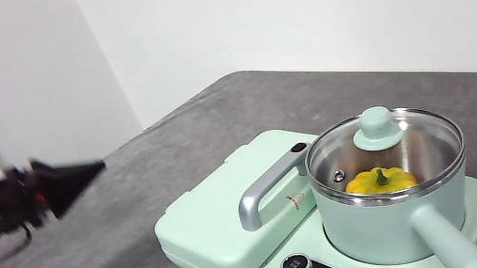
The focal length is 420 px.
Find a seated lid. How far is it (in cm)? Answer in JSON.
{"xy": [383, 141], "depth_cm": 40.6}
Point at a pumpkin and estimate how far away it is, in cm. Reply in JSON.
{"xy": [380, 181], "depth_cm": 44.1}
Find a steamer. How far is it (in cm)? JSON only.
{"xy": [386, 216], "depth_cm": 38.9}
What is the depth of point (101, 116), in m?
1.66
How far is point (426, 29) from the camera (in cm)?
81.1
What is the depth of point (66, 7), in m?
1.48
